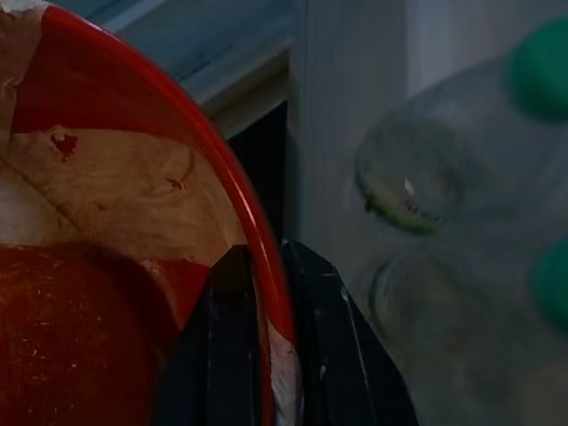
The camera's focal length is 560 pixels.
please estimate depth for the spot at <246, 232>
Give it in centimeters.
8.2 centimeters
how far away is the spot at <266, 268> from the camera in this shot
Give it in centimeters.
8.0 centimeters
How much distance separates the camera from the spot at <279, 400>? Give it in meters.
0.074 meters
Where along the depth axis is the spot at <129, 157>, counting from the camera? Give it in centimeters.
12.5 centimeters
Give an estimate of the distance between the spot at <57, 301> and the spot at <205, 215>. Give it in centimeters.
3.9 centimeters
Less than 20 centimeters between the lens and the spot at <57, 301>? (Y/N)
Y
